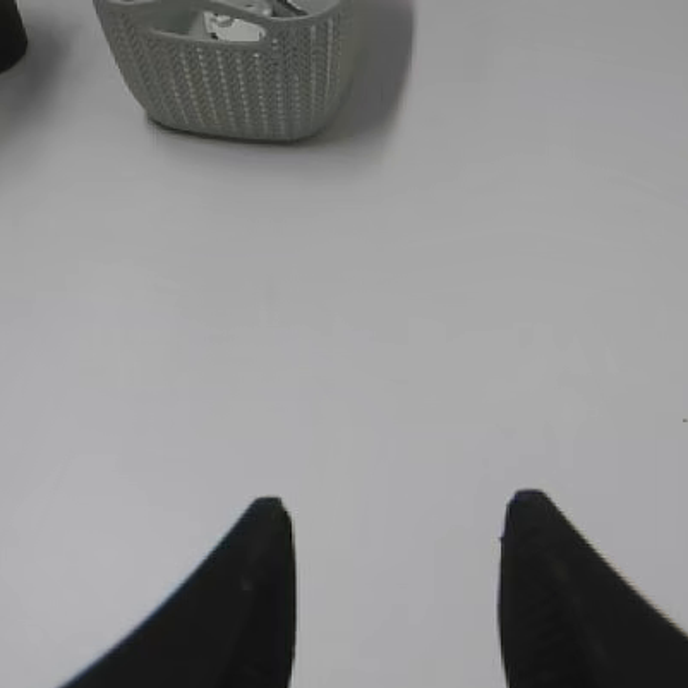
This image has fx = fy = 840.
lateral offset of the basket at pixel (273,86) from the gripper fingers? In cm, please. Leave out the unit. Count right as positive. -6.6
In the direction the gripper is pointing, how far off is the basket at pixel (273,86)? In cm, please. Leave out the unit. 41.0
